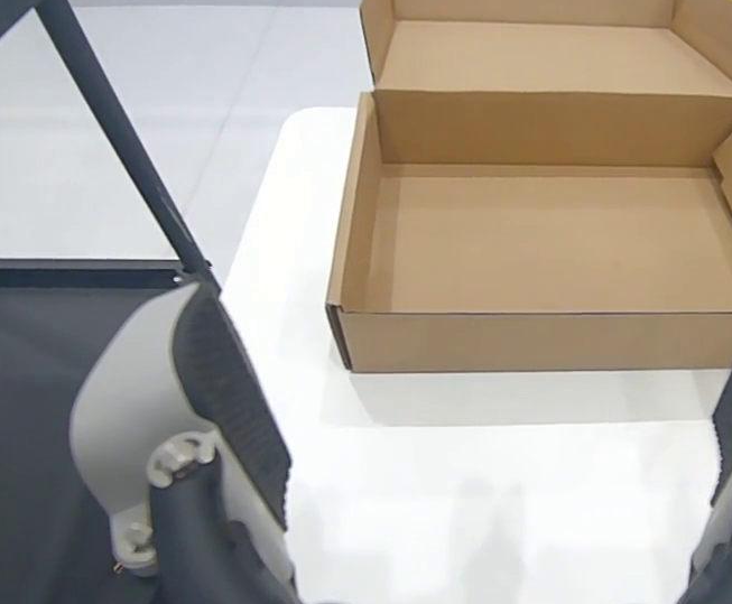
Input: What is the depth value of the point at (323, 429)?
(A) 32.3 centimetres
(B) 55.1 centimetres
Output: A
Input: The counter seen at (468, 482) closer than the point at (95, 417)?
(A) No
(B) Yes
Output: A
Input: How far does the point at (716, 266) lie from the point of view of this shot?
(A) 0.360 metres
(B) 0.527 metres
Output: A
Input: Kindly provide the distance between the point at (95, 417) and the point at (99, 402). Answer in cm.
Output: 0.2 centimetres.
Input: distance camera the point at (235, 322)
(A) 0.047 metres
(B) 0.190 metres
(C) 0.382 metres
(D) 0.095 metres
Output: C
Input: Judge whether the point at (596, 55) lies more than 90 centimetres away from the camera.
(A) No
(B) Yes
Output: A
